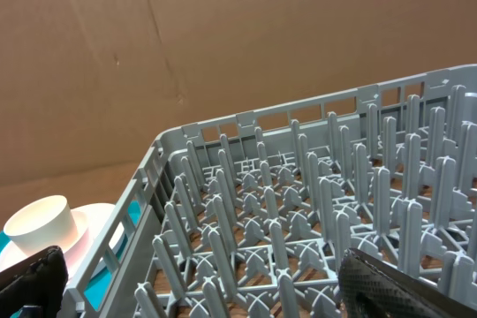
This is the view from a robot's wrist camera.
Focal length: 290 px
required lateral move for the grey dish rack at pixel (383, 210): right
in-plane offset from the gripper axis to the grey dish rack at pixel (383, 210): right: 18.5 cm / down: 9.9 cm
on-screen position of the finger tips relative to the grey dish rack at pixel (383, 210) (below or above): below
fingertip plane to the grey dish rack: 17.2 cm
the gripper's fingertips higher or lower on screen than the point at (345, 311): higher
